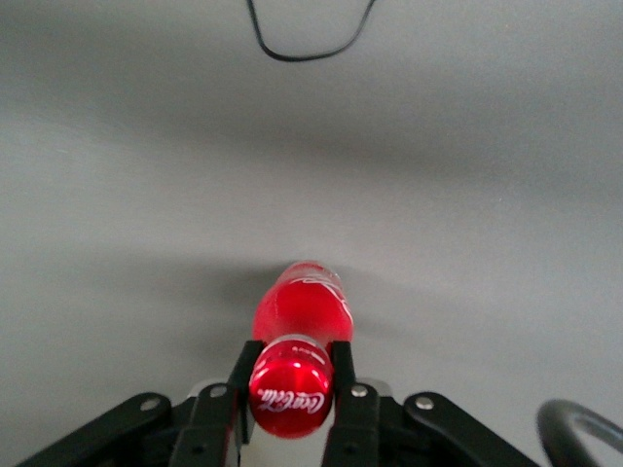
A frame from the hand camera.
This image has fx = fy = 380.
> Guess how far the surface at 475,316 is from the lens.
0.33 m or so.
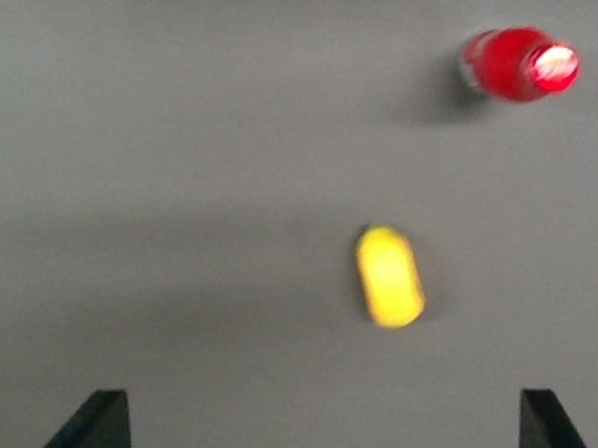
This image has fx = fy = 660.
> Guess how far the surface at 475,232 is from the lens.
0.56 m or so.
